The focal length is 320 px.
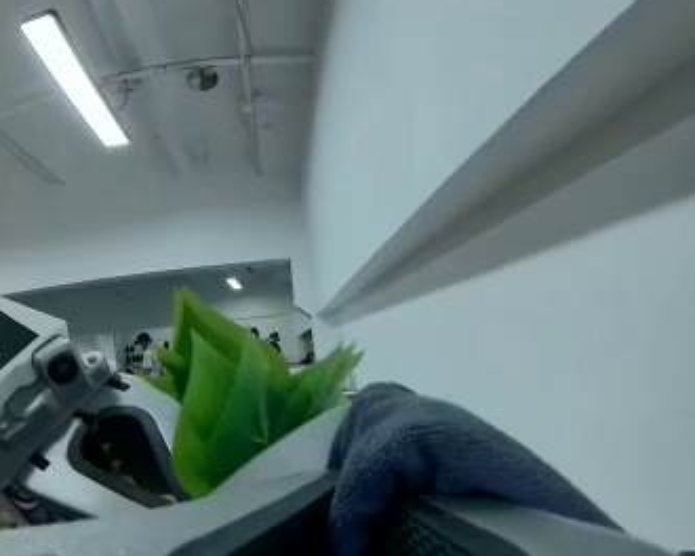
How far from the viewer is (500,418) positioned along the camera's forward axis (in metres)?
0.681

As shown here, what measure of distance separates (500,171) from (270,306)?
180.46 inches

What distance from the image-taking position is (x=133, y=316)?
14.518 ft

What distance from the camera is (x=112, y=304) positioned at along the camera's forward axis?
4.397 m

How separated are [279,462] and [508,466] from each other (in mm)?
77

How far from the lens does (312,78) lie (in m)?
2.022

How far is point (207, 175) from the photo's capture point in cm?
323.3

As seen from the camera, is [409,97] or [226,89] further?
[226,89]

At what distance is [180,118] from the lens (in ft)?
8.247

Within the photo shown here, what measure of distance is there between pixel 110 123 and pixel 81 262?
5.858ft

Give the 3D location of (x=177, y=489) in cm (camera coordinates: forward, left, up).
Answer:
(11.5, 7.7, -9.2)

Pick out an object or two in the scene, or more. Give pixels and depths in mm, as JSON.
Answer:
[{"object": "leaves", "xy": [230, 384], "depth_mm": 120}]

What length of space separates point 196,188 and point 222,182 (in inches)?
10.76

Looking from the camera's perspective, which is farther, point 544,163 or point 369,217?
point 369,217

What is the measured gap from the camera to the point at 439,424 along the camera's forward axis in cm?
7.5

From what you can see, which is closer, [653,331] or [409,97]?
[653,331]

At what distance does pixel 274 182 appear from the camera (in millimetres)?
3338

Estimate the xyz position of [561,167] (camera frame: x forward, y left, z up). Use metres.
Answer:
(0.481, -0.365, 0.201)
